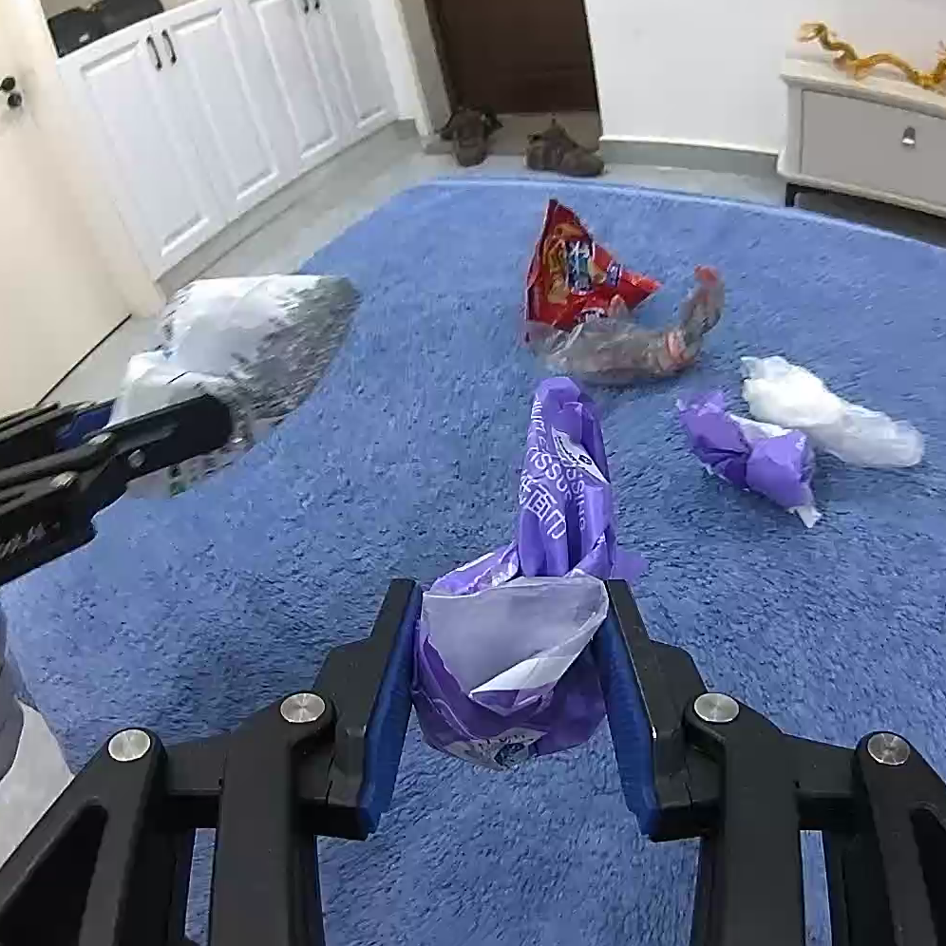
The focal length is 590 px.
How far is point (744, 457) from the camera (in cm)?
23.8
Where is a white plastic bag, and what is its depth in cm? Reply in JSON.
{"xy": [784, 394], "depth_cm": 25.0}
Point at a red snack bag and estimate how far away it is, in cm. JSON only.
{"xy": [578, 278], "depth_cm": 33.7}
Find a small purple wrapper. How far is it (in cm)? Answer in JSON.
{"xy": [773, 466], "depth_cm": 22.5}
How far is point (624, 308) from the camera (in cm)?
33.5
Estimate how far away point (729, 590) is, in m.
0.22
